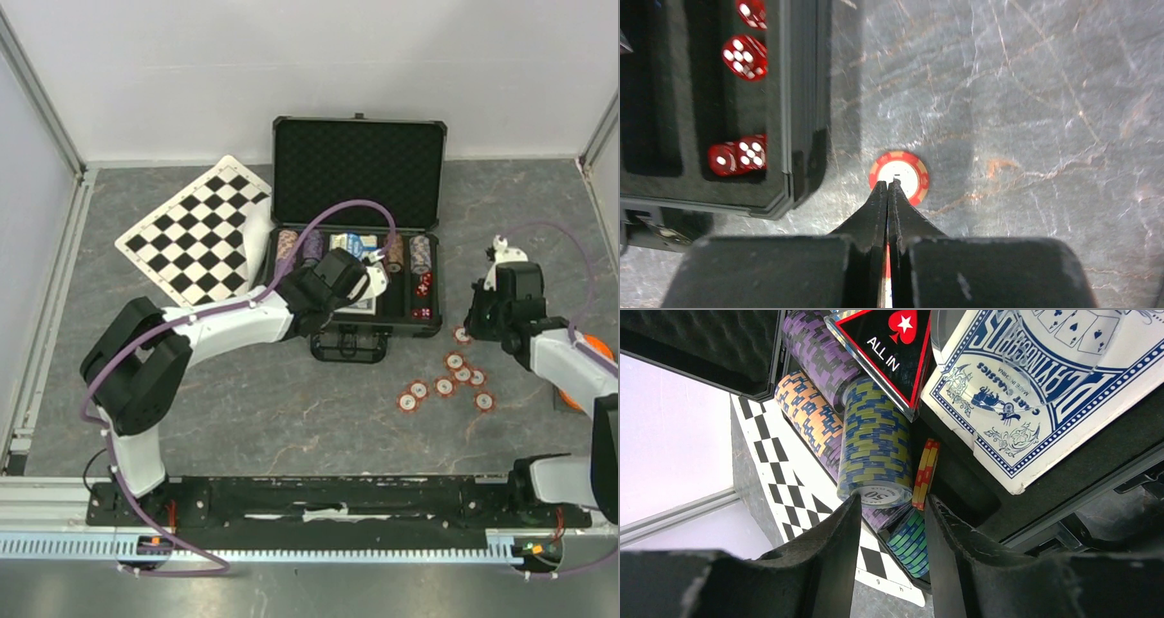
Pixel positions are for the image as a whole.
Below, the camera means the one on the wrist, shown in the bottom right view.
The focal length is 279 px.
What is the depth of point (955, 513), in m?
0.158
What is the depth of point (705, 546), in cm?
58.7
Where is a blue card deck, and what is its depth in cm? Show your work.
Position in the image: (1031, 406)
Opposite edges: (924, 401), (1137, 401)
Size in pixels = 1137 − 924 = 213 px
True size ≈ 8.0 cm
Distance = focal length × true size / size in pixels = 279 × 8.0 / 213 = 10.5 cm
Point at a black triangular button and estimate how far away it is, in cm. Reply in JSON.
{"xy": [892, 346], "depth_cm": 13.2}
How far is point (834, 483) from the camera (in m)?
0.248
